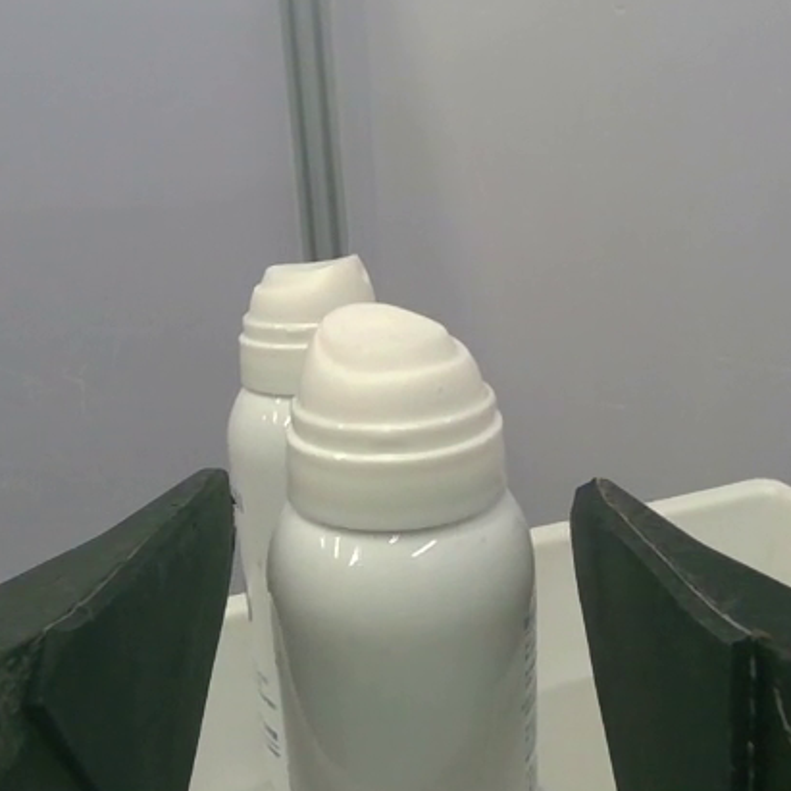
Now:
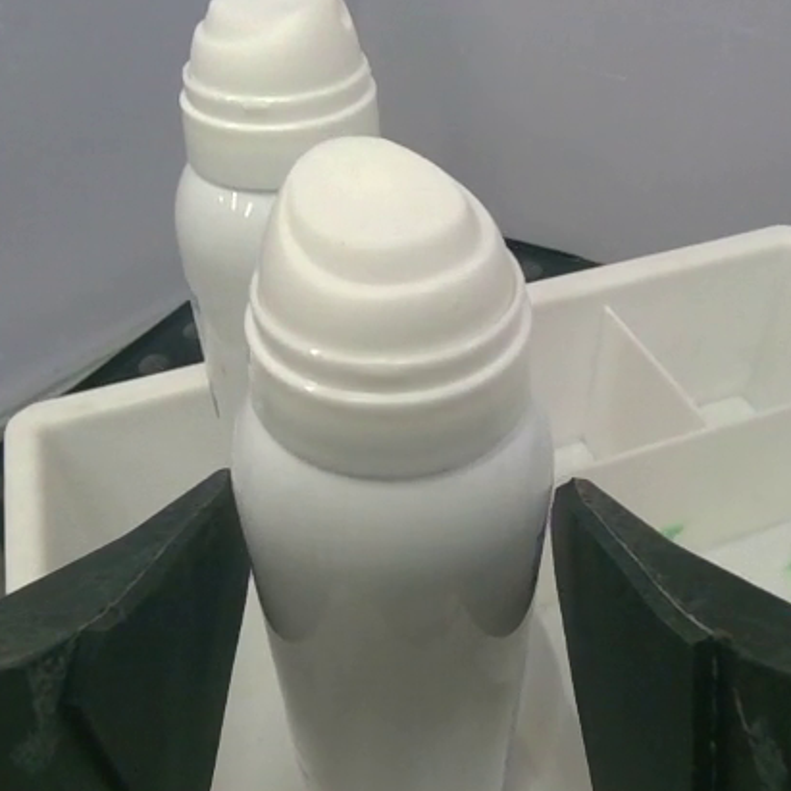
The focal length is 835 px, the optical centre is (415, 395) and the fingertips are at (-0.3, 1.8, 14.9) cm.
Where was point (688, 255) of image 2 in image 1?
[679, 501]
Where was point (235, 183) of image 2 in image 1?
[278, 392]
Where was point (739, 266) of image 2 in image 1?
[726, 511]
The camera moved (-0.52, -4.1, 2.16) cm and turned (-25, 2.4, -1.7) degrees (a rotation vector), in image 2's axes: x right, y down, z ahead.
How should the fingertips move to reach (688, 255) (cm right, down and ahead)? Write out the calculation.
In image 1: (679, 501)
Lens distortion: small
Corrected for the turn = (679, 501) rotated by (25, -2.4, 1.7) degrees = (652, 136)
Shift in y = 136 - 255 = -119 px
Pixels from centre = 136 - 395 = -259 px
Depth = (focal length · move down - pixels from centre · move ahead) / shift = (835 · (-4.1) - (-259) · 2.16) / (-119) = (-3423.5 - (-559.44)) / (-119) = -2864.06 / (-119) = 24.1 cm
Right of the camera = (x - centre x) · depth / focal length = (688 - 415) · 24.1 / 835 = 7.9 cm
Down from the camera = (y - centre y) · depth / focal length = (255 - 395) · 24.1 / 835 = -4.0 cm
Offset = (right, down, depth) - fingertips = (7.9, -4.0, 24.1) - (-0.3, 1.8, 14.9) = (8.2, -5.8, 9.2) cm
Between the fingers? no
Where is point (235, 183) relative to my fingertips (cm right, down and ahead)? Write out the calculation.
In image 1: (278, 392)
Lens distortion: small
Corrected for the turn = (278, 392) rotated by (25, -2.4, 1.7) degrees = (231, -5)
Shift in y = -5 - 183 = -188 px
Pixels from centre = -5 - 395 = -400 px
Depth = (focal length · move down - pixels from centre · move ahead) / shift = (835 · (-4.1) - (-400) · 2.16) / (-188) = (-3423.5 - (-864)) / (-188) = -2559.5 / (-188) = 13.6 cm
Right of the camera = (x - centre x) · depth / focal length = (235 - 415) · 13.6 / 835 = -2.9 cm
Down from the camera = (y - centre y) · depth / focal length = (183 - 395) · 13.6 / 835 = -3.5 cm
Offset = (right, down, depth) - fingertips = (-2.9, -3.5, 13.6) - (-0.3, 1.8, 14.9) = (-2.6, -5.3, -1.3) cm
Between the fingers? no
